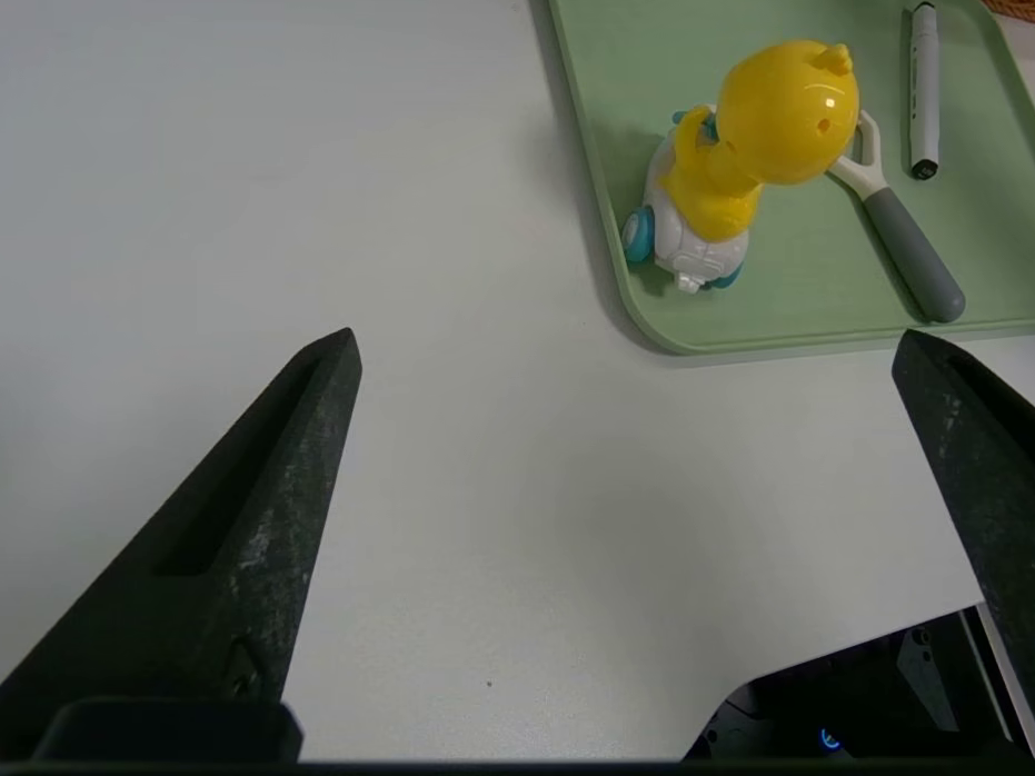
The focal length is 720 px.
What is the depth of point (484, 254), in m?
0.318
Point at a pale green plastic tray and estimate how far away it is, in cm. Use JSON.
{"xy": [660, 32], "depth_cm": 40.6}
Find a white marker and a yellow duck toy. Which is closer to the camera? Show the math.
White marker: pixel (927, 27), depth ≈ 49.5 cm
Yellow duck toy: pixel (774, 135), depth ≈ 26.5 cm
Comparison: 26.5 < 49.5
Answer: yellow duck toy
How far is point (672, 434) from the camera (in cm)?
32.6
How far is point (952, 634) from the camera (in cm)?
36.4
